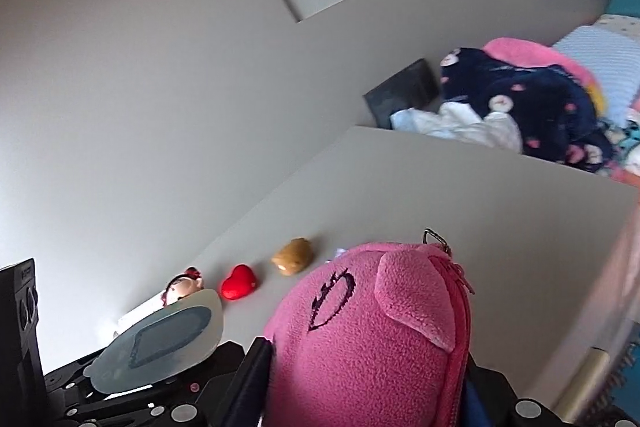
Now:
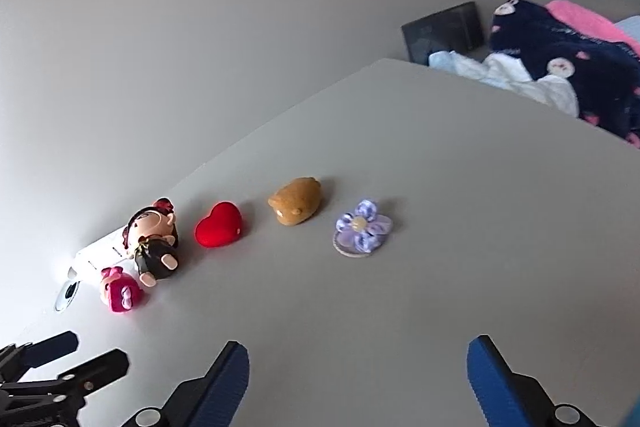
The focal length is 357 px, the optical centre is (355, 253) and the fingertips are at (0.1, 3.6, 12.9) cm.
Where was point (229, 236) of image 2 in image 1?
[246, 290]
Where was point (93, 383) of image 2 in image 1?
[154, 403]
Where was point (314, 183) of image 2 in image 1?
[305, 241]
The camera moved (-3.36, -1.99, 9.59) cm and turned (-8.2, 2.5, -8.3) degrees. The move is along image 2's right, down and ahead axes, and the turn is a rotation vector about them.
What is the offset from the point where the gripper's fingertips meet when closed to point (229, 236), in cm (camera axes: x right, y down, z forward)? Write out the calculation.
Match in image 1: (246, 290)
Lens distortion: small
With the camera's turn undone = (246, 290) rotated by (8.2, -2.5, 8.3) degrees = (228, 222)
Parallax in y = 222 − 236 = -14 px
Pixels from centre = 222 − 253 = -31 px
Depth = (focal length × move down − pixels from centre × move ahead) / parallax = (357 × (-1.99) − (-31) × 9.59) / (-14) = (-710.43 − (-297.29)) / (-14) = -413.14 / (-14) = 29.5 cm
Right of the camera ≈ -11.0 cm
Down from the camera ≈ -1.4 cm
From the fingertips = (right, down, depth) − fingertips = (-11.0, -1.4, 29.5) − (0.1, 3.6, 12.9) = (-11.1, -5.0, 16.6) cm
Between the fingers? no
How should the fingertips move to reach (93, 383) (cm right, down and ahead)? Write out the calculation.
Match in image 1: (154, 403)
Lens distortion: too large to triangulate
Depth by eye ≈ 15.5 cm
Right of the camera ≈ -15.3 cm
Down from the camera ≈ 7.6 cm
From the fingertips = (right, down, depth) − fingertips = (-15.3, 7.6, 15.5) − (0.1, 3.6, 12.9) = (-15.4, 4.0, 2.6) cm
Between the fingers? no
